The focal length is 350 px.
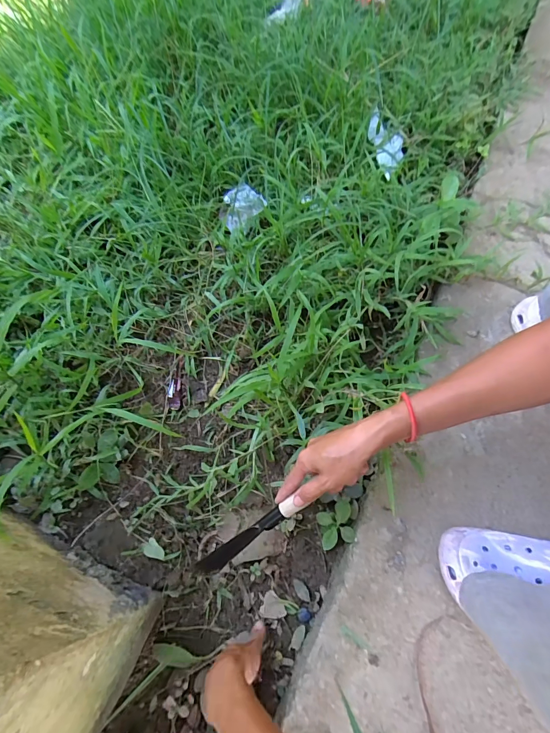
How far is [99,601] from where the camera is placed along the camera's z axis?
0.405 m

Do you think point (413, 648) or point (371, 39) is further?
point (371, 39)

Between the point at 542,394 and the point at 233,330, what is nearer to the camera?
the point at 542,394

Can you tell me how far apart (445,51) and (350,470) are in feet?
2.876

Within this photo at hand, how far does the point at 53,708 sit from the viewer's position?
32.0cm

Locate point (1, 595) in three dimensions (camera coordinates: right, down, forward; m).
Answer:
(-0.249, 0.209, 0.317)

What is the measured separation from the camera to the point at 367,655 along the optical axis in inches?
16.16

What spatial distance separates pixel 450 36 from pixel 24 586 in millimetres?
1093

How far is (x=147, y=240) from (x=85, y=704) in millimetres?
690

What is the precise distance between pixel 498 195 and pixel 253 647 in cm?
87.8

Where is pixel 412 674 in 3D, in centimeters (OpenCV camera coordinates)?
(15.9, 35.6, 40.2)

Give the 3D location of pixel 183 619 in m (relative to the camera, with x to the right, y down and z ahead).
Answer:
(-0.142, 0.391, 0.537)

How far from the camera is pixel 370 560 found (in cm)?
44.9

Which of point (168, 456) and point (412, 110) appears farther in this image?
point (412, 110)

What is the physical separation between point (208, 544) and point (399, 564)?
28.9 cm

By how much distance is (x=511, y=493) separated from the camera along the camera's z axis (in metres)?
0.475

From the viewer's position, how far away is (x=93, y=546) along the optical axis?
51.5cm

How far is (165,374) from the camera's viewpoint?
2.146 feet

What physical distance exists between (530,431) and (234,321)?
516mm

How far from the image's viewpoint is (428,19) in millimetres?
627

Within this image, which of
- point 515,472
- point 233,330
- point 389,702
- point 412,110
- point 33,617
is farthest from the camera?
point 412,110

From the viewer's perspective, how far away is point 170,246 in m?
0.694

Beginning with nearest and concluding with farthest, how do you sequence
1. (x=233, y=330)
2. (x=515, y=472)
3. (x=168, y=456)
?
(x=515, y=472) → (x=168, y=456) → (x=233, y=330)
